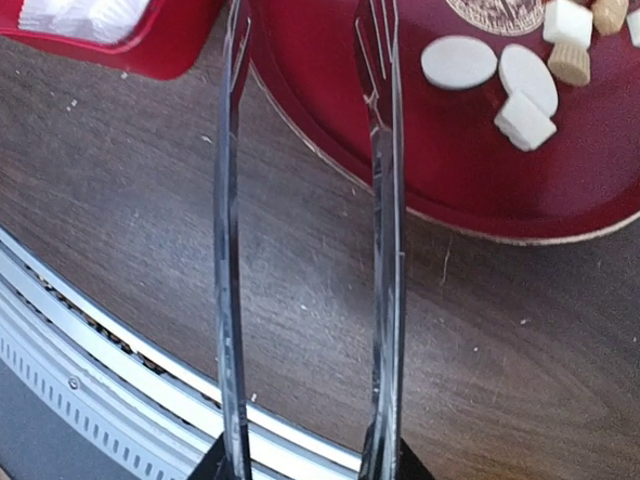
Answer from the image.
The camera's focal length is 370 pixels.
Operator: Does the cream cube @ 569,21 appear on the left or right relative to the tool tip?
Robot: Right, judging by the image.
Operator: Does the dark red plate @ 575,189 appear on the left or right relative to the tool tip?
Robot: Right, judging by the image.
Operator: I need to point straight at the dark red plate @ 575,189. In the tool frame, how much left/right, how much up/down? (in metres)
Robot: The gripper should go 0.148 m to the right and 0.052 m up.
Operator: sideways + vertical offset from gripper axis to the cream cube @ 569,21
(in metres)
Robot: To line the gripper up with the cream cube @ 569,21 in its own frame, it should move 0.143 m to the right and 0.146 m up.
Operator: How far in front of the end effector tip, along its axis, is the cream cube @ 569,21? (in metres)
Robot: Still 0.113 m.
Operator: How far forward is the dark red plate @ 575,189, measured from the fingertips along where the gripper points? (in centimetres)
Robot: The dark red plate @ 575,189 is 9.9 cm ahead.
